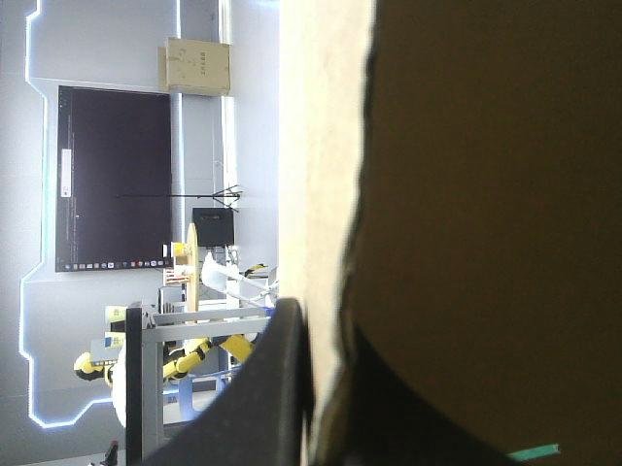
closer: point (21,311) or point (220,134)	point (21,311)
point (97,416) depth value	13.0 ft
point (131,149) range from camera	13.6 ft
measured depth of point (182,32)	14.0 ft
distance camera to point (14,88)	12.4 ft
